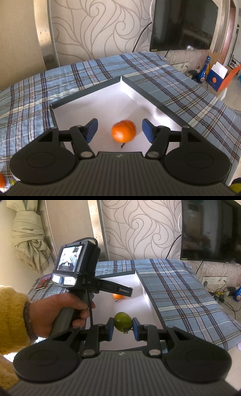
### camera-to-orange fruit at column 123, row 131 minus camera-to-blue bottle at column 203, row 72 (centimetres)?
Around -76.8 cm.

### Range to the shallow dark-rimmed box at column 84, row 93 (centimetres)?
Around 22.4 cm.

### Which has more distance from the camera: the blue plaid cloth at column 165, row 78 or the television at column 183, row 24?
The television.

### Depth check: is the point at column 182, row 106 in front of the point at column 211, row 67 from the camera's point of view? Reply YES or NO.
YES.

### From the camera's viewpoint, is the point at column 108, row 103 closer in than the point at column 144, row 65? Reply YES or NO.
YES.

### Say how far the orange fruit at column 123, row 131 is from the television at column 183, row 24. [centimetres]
Around 73.0 cm.

